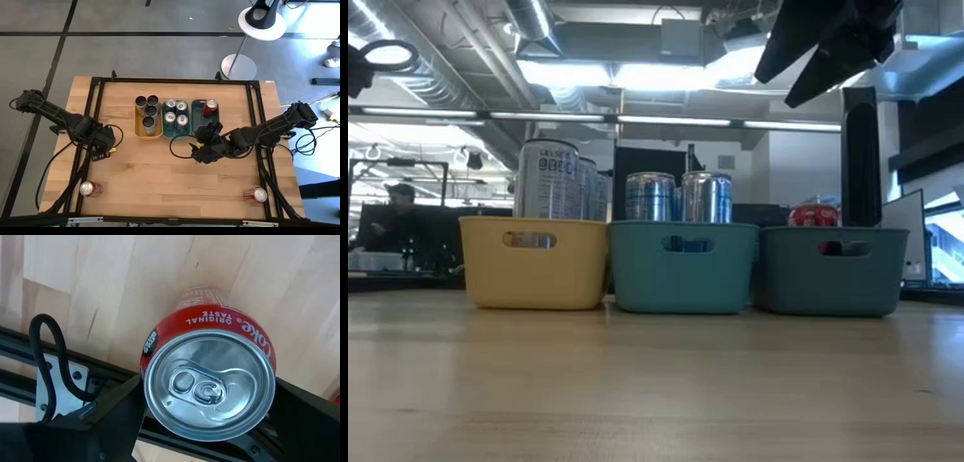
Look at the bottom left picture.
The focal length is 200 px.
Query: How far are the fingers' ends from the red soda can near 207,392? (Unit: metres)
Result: Estimated at 0.023 metres.
